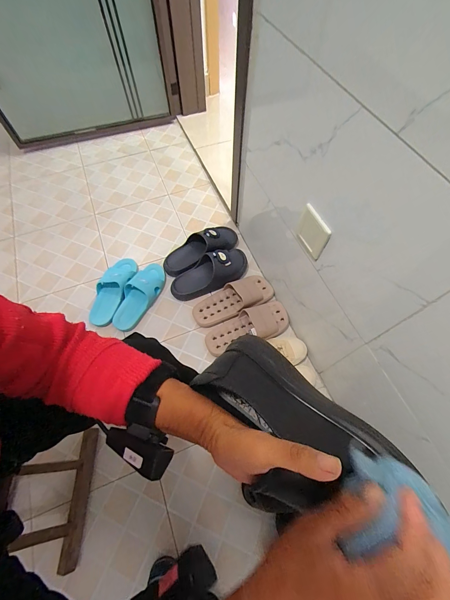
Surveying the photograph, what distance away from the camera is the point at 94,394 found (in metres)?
0.27

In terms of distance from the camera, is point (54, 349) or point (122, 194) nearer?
point (54, 349)

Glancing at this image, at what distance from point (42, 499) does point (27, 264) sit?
78.0 centimetres

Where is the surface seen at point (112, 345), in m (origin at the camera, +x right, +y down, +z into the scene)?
(-0.128, 0.052, 0.301)

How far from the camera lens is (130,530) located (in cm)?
62.3

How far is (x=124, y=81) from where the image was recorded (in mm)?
1205

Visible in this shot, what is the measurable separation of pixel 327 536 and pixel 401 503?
0.175 feet

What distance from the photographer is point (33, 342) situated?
0.25 meters

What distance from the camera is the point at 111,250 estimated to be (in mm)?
1012

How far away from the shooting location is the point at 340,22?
67.1 centimetres

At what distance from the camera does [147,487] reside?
664 mm

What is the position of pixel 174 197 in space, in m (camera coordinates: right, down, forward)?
(-0.214, -0.432, 1.120)

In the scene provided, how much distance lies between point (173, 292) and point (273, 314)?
0.34m

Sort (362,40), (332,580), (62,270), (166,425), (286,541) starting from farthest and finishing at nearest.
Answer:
1. (62,270)
2. (362,40)
3. (166,425)
4. (286,541)
5. (332,580)

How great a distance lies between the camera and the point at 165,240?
101.4 cm

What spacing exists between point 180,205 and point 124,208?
0.23 m

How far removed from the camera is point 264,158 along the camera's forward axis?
74.6cm

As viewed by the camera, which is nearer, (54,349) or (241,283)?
(54,349)

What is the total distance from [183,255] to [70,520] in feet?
2.54

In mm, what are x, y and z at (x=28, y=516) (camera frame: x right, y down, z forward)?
(-474, 524, 640)

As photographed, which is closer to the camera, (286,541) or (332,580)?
(332,580)

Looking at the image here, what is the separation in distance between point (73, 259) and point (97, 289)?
0.23 meters

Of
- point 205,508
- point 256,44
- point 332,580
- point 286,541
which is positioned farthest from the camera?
point 205,508
